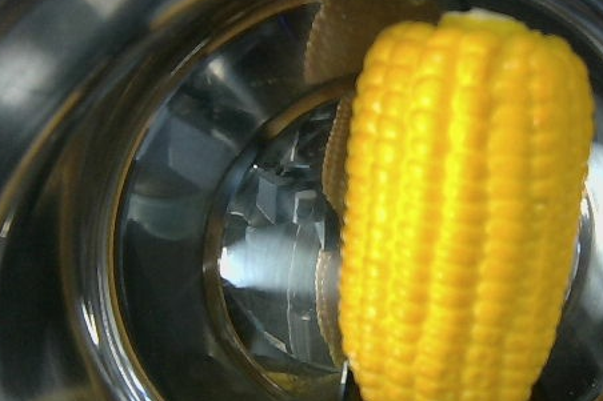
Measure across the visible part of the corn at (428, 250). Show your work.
Actual span: about 4.8 cm
Edges: (344, 242), (569, 265)
Span in pixels = sqrt((569 - 344)^2 + (265 - 242)^2) = 226 px
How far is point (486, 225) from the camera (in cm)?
11.8
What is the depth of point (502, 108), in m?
0.116
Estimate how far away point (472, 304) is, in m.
0.121
